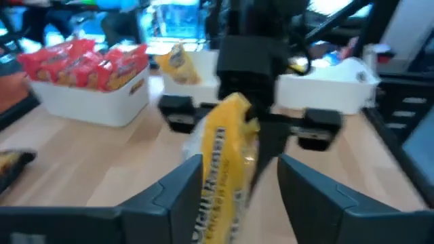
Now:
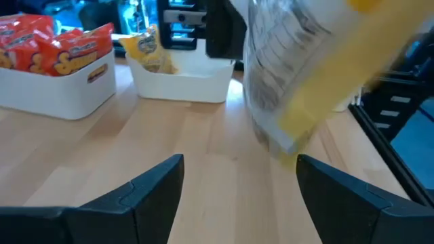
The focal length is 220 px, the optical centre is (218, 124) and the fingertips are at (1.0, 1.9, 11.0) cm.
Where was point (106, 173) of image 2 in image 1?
[149, 172]
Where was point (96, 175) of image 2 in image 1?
[142, 173]
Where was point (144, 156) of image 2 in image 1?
[178, 157]
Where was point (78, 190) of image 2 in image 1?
[129, 186]
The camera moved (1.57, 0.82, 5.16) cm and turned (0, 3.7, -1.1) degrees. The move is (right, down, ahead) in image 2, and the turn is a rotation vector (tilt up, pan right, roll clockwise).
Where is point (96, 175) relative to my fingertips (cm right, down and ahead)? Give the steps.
Same point in image 1: (142, 173)
Lens distortion: small
With the camera's turn undone = (142, 173) rotated by (0, -3.7, 1.1) degrees = (125, 173)
Disparity in x = 125 - 96 = 29 px
Pixels from centre = 125 - 218 = -93 px
Depth = (focal length * move right - pixels from centre * move ahead) / disparity = (220 * 1.57 - (-93) * 5.16) / 29 = (345.4 - (-479.88)) / 29 = 825.28 / 29 = 28.5 cm
Right of the camera ≈ -16.0 cm
Down from the camera ≈ 6.6 cm
From the fingertips = (right, down, depth) - fingertips = (-16.0, 6.6, 28.5) - (1.0, 1.9, 11.0) = (-17.0, 4.7, 17.5) cm
Between the fingers? no
